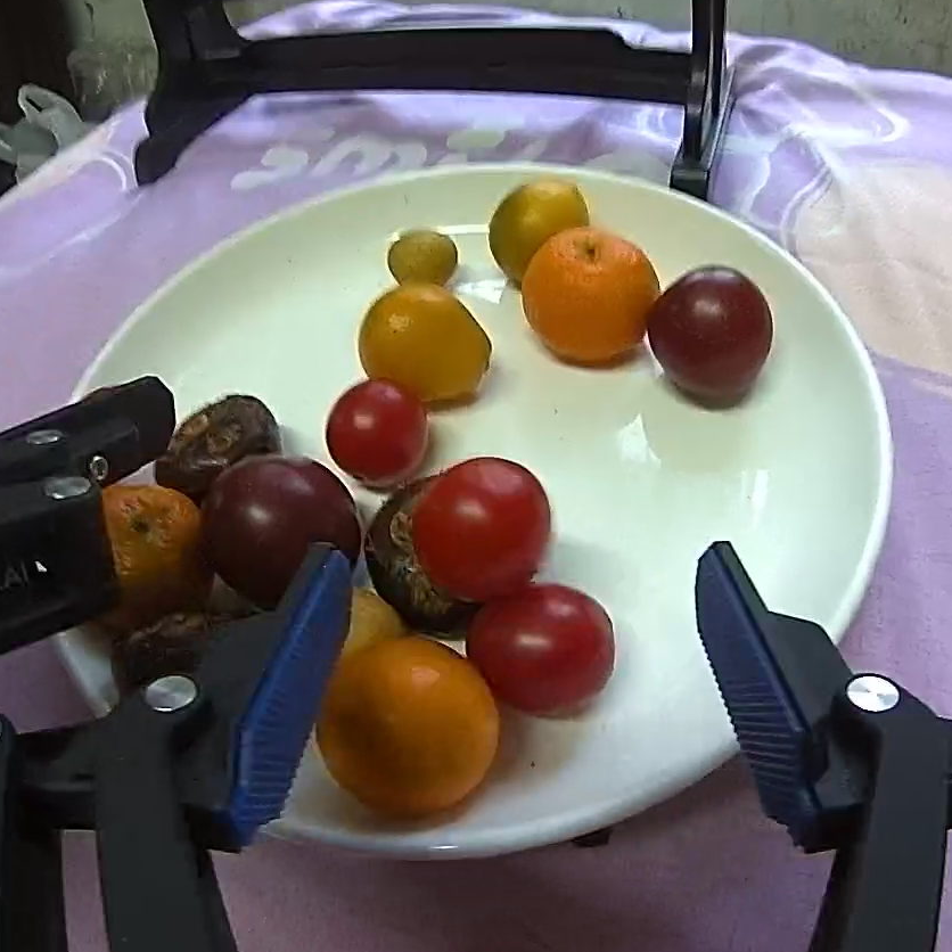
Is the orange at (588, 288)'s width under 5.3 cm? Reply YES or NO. YES
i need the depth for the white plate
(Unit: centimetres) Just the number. 20.4
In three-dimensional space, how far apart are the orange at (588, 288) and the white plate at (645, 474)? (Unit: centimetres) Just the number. 6.0
